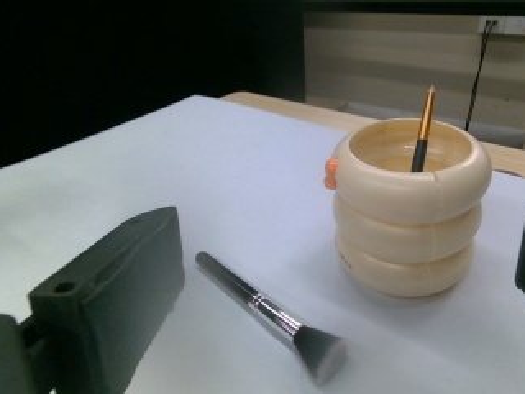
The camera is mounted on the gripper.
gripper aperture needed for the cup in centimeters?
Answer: Around 11.7 cm.
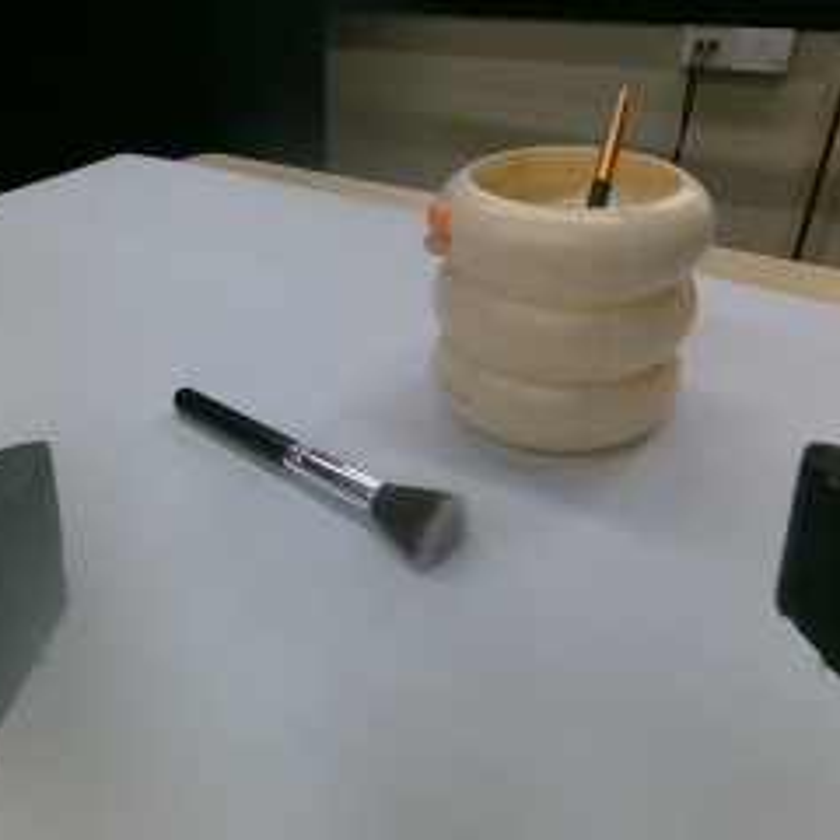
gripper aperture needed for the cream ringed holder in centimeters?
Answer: Around 9.5 cm.
